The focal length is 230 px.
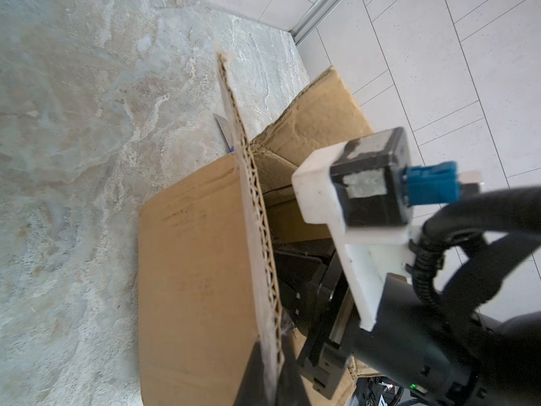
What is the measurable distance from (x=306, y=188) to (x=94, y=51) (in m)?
0.330

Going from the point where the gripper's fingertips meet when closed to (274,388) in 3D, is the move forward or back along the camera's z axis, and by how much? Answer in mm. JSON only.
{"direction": "back", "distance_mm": 29}

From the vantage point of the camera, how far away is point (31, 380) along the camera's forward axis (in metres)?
0.171

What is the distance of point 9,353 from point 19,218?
0.330 feet

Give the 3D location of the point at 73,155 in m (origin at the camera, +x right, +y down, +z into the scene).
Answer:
(-0.201, -0.045, 0.235)

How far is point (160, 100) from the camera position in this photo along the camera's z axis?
0.320m

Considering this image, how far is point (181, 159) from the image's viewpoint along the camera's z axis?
0.314 m

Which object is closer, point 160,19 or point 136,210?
point 136,210

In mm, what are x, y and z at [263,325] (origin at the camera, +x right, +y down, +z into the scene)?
(-2, 38, 72)

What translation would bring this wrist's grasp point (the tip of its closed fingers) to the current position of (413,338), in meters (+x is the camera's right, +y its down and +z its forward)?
(0.078, 0.013, 0.028)

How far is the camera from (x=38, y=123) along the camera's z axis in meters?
0.224

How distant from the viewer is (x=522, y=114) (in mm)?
480

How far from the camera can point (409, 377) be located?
0.119 meters

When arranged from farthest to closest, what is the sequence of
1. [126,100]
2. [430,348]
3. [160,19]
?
[160,19], [126,100], [430,348]

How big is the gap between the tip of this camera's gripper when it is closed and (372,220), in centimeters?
6.4

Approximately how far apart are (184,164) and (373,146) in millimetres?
278

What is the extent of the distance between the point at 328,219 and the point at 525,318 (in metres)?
0.092

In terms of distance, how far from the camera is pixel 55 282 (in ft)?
0.647

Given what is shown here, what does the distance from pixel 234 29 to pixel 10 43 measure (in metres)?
0.357

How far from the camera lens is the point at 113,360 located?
20.7 centimetres

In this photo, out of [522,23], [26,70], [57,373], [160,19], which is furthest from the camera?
[522,23]

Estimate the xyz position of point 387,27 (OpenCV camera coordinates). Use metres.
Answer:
(0.285, -0.395, 0.571)

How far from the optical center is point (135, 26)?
326mm

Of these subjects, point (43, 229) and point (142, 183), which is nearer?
point (43, 229)

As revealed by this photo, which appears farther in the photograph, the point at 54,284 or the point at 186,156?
the point at 186,156

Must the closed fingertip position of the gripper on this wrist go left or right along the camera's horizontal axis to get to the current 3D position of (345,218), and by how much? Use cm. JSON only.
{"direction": "right", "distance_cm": 3.3}

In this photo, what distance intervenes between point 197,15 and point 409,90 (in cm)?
50.6
